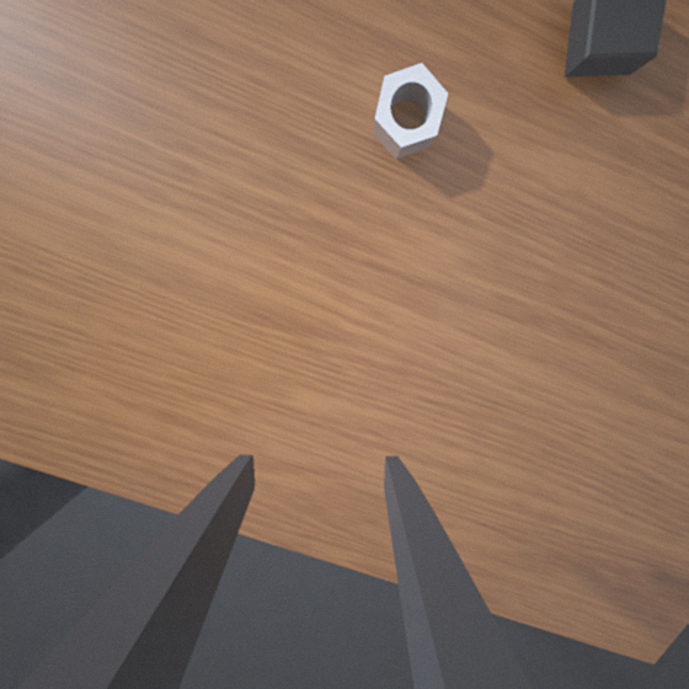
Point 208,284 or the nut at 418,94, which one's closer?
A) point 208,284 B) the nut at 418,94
B) the nut at 418,94
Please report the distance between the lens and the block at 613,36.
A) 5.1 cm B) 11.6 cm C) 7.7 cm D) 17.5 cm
D) 17.5 cm
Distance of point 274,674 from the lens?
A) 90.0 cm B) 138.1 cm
B) 138.1 cm
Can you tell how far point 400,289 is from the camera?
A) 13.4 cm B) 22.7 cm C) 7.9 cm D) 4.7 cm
B) 22.7 cm
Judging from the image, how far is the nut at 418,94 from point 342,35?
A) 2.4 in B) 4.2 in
A) 2.4 in
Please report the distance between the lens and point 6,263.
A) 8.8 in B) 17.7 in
A) 8.8 in
